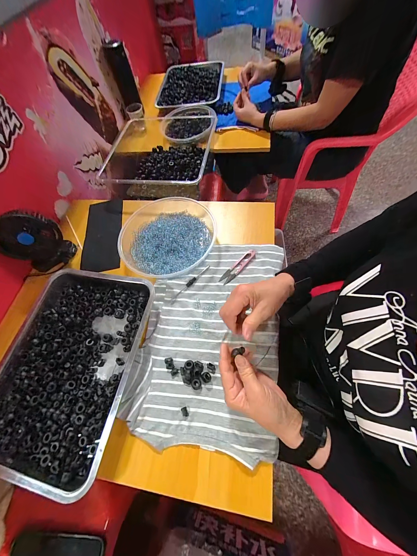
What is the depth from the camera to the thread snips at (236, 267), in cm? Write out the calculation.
Opposite edges: (220, 282), (254, 250)
Actual size across the line of sight ≈ 10.2 cm
Size in pixels = √((254 − 220)² + (282 − 250)²) = 47 px
Focal length ≈ 210 px
Distance = focal length × actual size / size in pixels = 210 × 10.2 / 47 = 45.6 cm
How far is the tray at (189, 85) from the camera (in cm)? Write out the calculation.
Opposite edges: (160, 87), (222, 82)
Actual size across the line of sight ≈ 26.2 cm
Size in pixels = √((222 − 160)² + (87 − 82)²) = 62 px
Distance = focal length × actual size / size in pixels = 210 × 26.2 / 62 = 88.7 cm
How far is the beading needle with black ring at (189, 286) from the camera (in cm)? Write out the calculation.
Opposite edges: (170, 301), (209, 265)
Actual size across the line of sight ≈ 11.5 cm
Size in pixels = √((209 − 170)² + (301 − 265)²) = 53 px
Distance = focal length × actual size / size in pixels = 210 × 11.5 / 53 = 45.6 cm
